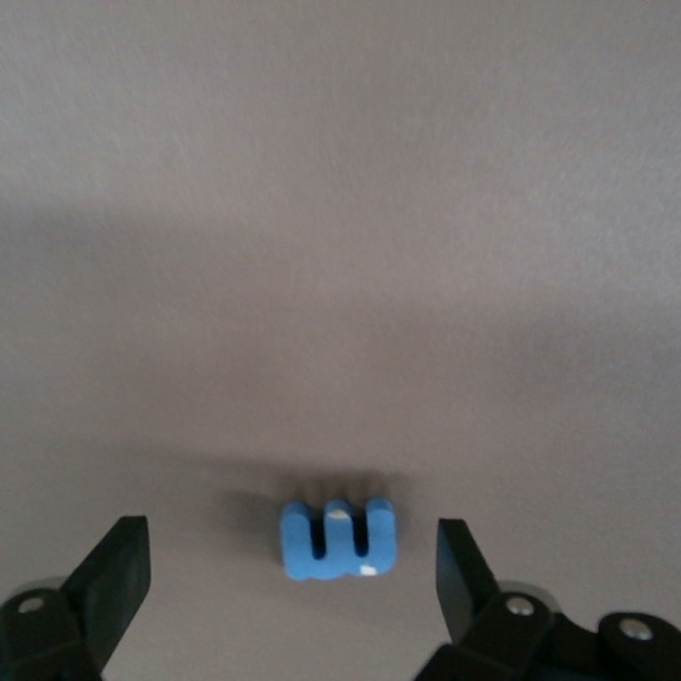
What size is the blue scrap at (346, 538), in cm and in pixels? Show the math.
Actual size ≈ 3.7 cm
Edge pixels: (281, 543), (397, 535)
Apparent size = √((397 − 281)² + (543 − 535)²) = 116 px
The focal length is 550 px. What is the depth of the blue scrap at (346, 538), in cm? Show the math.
Distance from the camera = focal length × actual size / apparent size = 550 × 3.7 / 116 = 17.5 cm
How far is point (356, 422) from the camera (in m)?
0.17
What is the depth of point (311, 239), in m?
0.16
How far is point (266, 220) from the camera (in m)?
0.16
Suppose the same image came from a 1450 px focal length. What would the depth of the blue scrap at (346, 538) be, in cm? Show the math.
Distance from the camera = focal length × actual size / apparent size = 1450 × 3.7 / 116 = 46.2 cm
